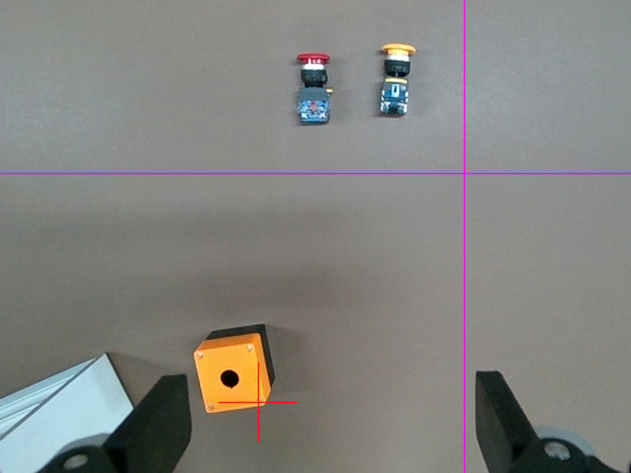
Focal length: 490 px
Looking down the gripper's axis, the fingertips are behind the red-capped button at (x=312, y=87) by 16.4 in.
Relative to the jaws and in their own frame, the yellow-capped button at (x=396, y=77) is 2.0 in right, 6.2 in up and 16.3 in forward.
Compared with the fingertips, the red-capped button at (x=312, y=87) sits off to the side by 1.7 in left.
